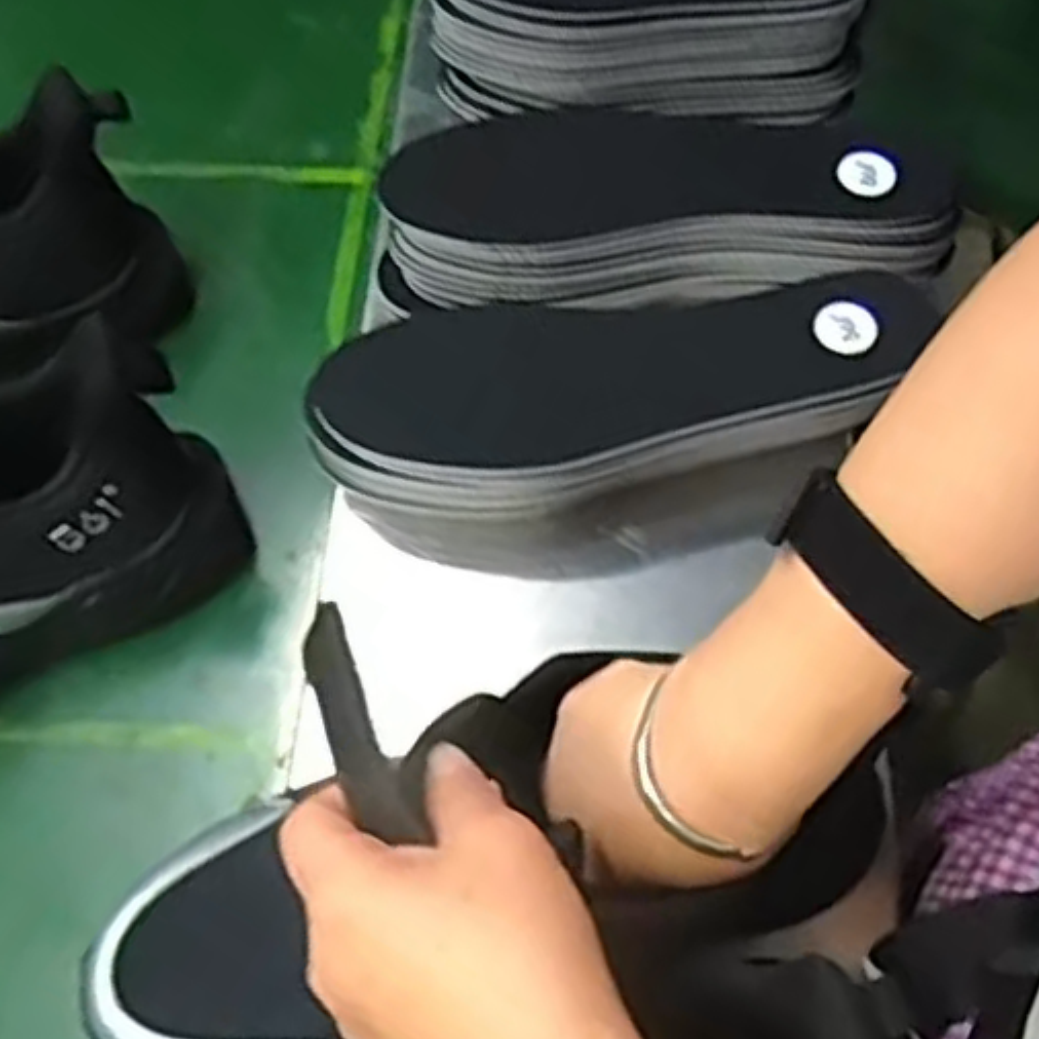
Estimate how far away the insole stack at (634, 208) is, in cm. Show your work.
Edge pixels: (379, 208), (958, 208)
Actual size: about 27.9 cm
Size in pixels = 958 - 379 = 579 px
Focal length: about 1180 px
Depth = focal length * actual size / size in pixels = 1180 * 27.9 / 579 = 56.9 cm
